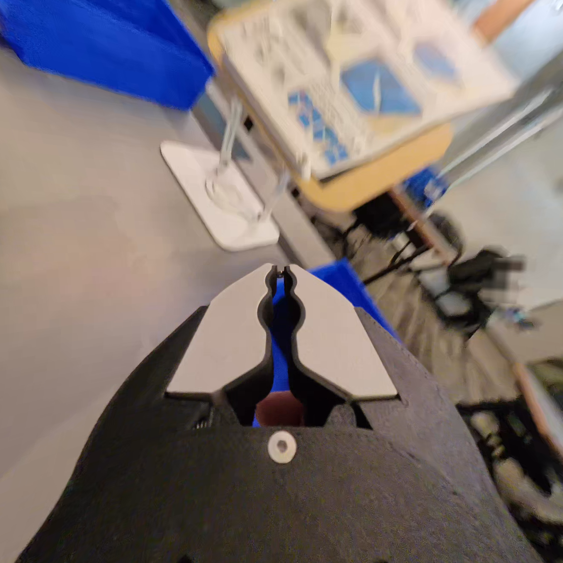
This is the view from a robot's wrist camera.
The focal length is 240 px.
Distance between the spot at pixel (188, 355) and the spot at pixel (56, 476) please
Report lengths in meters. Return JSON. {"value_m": 0.192}
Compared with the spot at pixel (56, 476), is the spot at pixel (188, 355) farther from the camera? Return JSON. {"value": false}
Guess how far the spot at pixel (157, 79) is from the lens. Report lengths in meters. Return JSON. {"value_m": 0.414}
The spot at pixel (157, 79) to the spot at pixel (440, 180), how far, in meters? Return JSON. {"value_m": 2.394}
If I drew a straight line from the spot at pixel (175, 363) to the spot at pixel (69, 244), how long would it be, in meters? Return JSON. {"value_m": 0.255}
